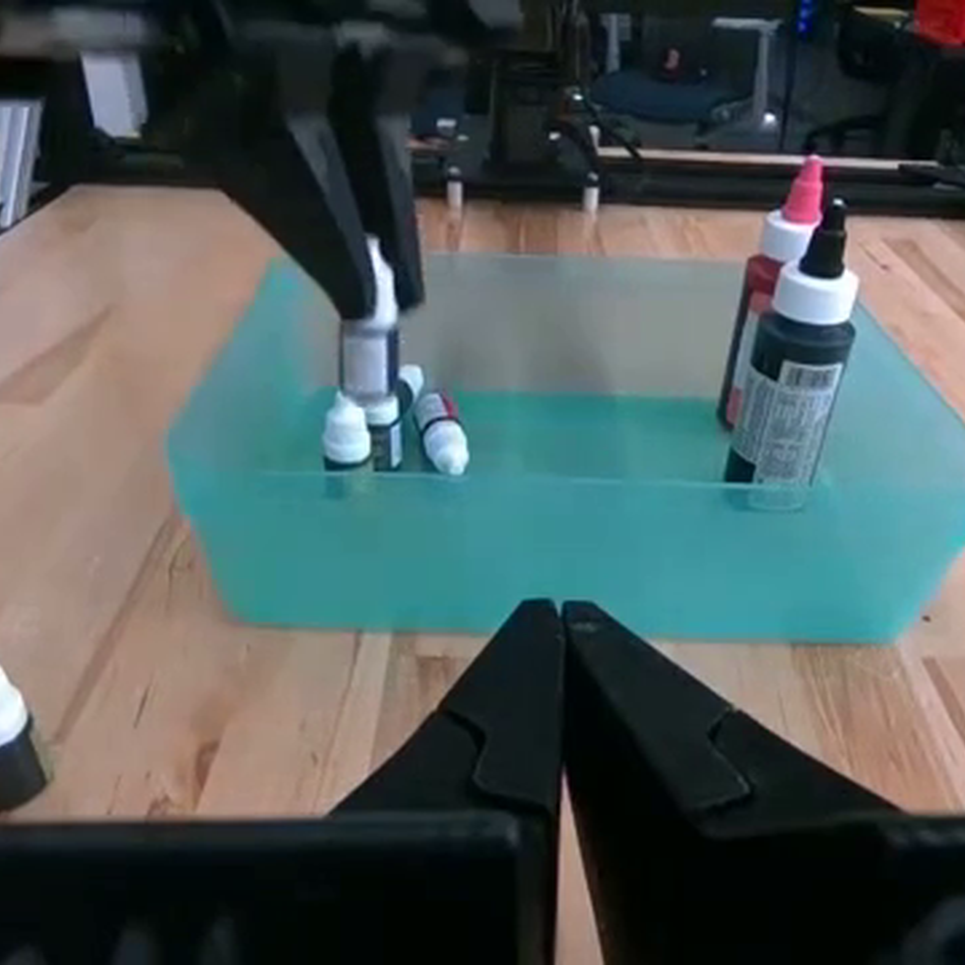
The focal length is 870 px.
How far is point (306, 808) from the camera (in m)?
0.235
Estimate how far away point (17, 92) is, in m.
0.218
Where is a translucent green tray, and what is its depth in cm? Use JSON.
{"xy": [572, 344], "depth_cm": 41.0}
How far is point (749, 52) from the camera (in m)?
3.115
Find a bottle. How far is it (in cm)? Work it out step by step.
Location: (786, 229)
Edge pixels: (718, 397), (816, 159)
Size in the image = sqrt((816 - 718)^2 + (397 - 159)^2) = 257 px
True size: about 10.9 cm
Distance = focal length * true size / size in the image = 870 * 10.9 / 257 = 36.9 cm
